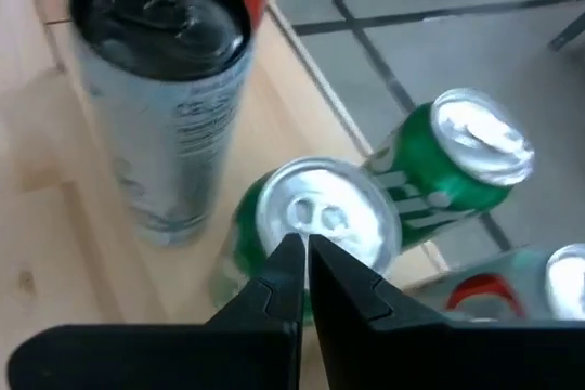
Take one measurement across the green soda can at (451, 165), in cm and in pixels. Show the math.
True span ≈ 6.1 cm
Edges: (422, 105), (475, 215)
Apparent span = √((475 - 422)² + (215 - 105)²) = 122 px
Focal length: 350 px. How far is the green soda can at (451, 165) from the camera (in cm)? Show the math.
Depth = focal length · true span / apparent span = 350 · 6.1 / 122 = 17.5 cm
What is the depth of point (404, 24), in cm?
193.1
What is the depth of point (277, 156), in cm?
28.6
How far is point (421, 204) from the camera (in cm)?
17.9
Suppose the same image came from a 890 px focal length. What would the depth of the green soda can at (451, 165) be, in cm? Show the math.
Depth = focal length · true span / apparent span = 890 · 6.1 / 122 = 44.5 cm
